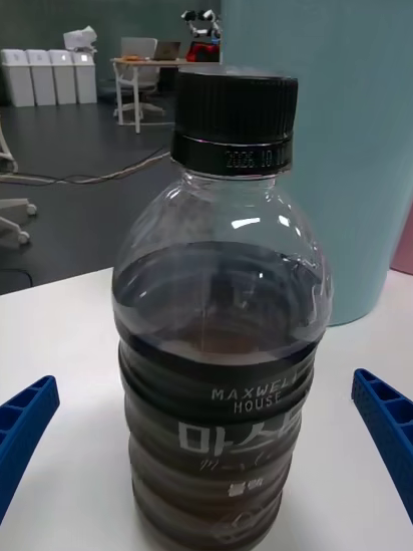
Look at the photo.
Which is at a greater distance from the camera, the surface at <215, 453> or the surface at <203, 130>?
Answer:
surface at <215, 453>
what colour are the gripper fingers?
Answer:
Dark blue
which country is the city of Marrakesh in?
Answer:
Marrakesh is in Morocco.
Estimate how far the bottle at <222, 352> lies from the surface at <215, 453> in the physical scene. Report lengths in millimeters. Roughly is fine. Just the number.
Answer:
38
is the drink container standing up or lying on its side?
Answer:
It's standing upright.
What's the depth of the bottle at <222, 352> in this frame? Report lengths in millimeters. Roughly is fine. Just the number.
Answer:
98
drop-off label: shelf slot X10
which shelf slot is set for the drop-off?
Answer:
Slot X10
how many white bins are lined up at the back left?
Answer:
There are four white bins in a row.
